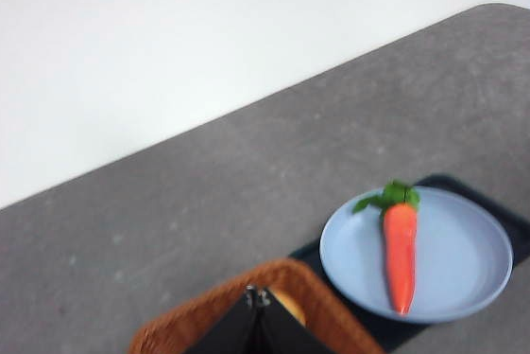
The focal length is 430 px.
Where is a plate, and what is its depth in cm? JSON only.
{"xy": [463, 247], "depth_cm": 50.8}
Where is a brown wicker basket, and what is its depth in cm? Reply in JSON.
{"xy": [165, 337], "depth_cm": 42.9}
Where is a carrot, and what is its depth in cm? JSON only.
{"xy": [398, 201], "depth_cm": 52.3}
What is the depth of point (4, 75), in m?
0.604
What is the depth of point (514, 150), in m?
0.623
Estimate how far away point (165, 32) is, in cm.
68.1
